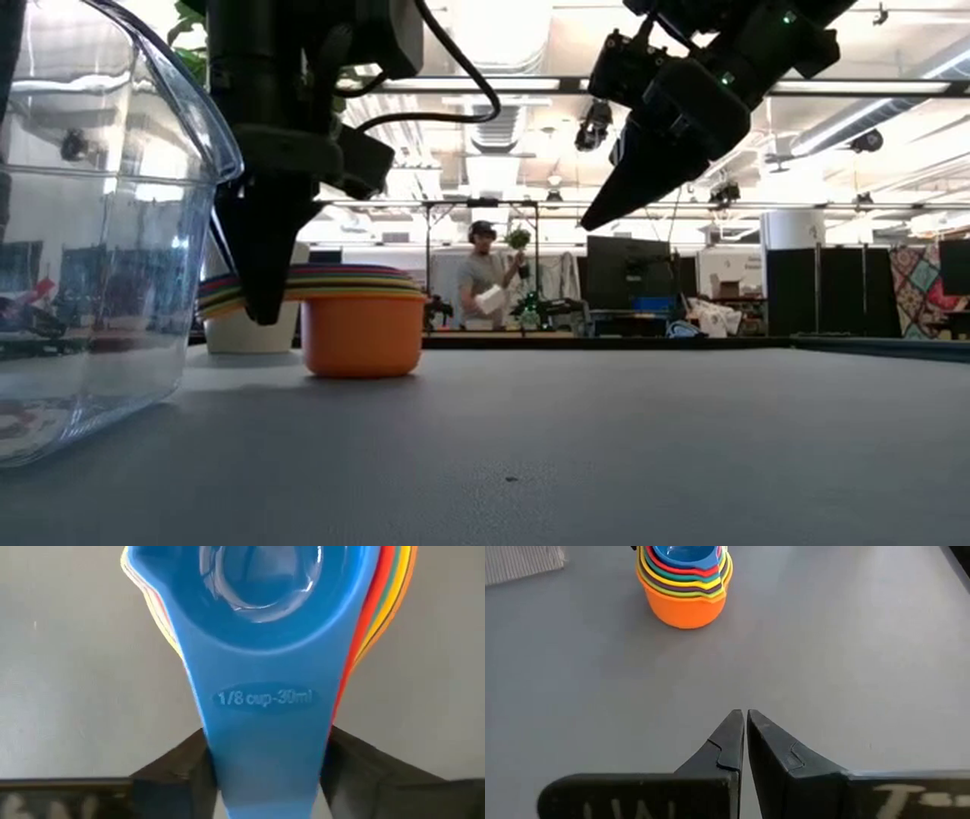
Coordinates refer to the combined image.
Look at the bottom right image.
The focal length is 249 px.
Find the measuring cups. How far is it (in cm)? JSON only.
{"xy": [684, 584], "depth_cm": 20.1}
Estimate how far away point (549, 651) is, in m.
0.229
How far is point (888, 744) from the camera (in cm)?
22.3
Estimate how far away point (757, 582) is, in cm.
28.9
